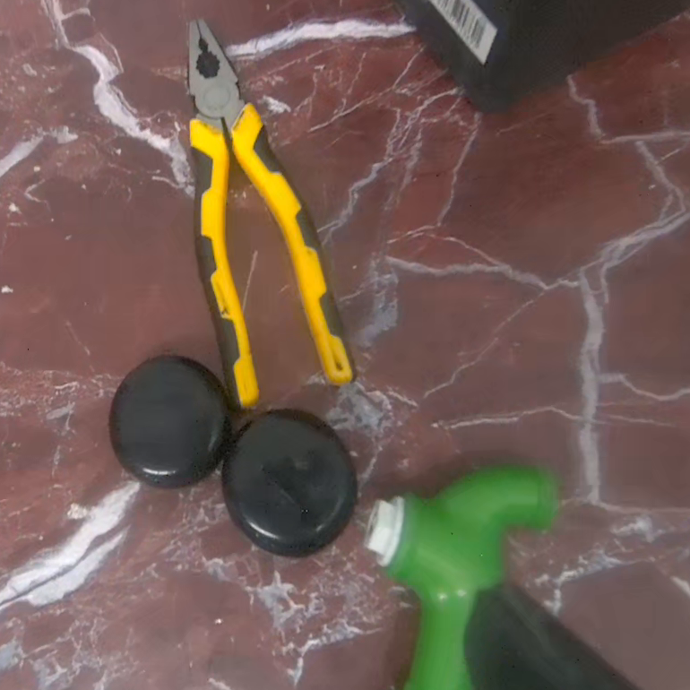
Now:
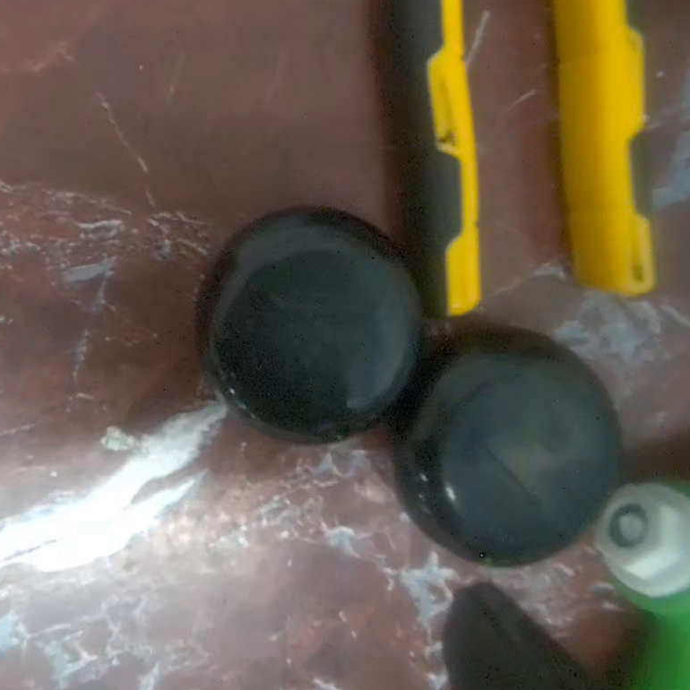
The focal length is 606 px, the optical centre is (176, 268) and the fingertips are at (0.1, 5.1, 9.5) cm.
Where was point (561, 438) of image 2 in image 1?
[307, 465]
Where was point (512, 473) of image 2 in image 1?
[281, 490]
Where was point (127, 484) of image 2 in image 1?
[83, 540]
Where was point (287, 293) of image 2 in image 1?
[146, 399]
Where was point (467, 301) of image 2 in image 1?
[250, 394]
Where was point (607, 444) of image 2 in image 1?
[345, 470]
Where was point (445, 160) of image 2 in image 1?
[225, 322]
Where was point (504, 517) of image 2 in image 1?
[281, 518]
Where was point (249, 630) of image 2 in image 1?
[163, 641]
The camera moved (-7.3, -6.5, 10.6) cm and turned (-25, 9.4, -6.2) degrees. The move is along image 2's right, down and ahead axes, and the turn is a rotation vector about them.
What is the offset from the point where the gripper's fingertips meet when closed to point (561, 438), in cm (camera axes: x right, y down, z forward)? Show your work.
In image 1: (307, 465)
Lens distortion: small
With the camera's turn undone = (307, 465) rotated by (25, -9.4, 6.2) degrees = (194, 199)
Shift in x = 194 − 561 = -367 px
Pixels from centre = 194 − 176 = 18 px
Depth = (focal length × move right − pixels from centre × move ahead) / shift = (606 × (-7.3) − 18 × 10.6) / (-367) = (-4423.8 − 190.8) / (-367) = -4614.6 / (-367) = 12.6 cm
Right of the camera ≈ 8.0 cm
Down from the camera ≈ 3.3 cm
Offset = (right, down, depth) − fingertips = (8.0, 3.3, 12.6) − (0.1, 5.1, 9.5) = (7.9, -1.8, 3.1) cm
Between the fingers? no
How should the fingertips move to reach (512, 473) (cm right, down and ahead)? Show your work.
In image 1: (281, 490)
Lens distortion: small
With the camera's turn undone = (281, 490) rotated by (25, -9.4, 6.2) degrees = (167, 219)
Shift in x = 167 − 512 = -345 px
Pixels from centre = 167 − 176 = -9 px
Depth = (focal length × move right − pixels from centre × move ahead) / shift = (606 × (-7.3) − (-9) × 10.6) / (-345) = (-4423.8 − (-95.4)) / (-345) = -4328.4 / (-345) = 12.5 cm
Right of the camera ≈ 6.9 cm
Down from the camera ≈ 4.0 cm
Offset = (right, down, depth) − fingertips = (6.9, 4.0, 12.5) − (0.1, 5.1, 9.5) = (6.8, -1.1, 3.0) cm
Between the fingers? no
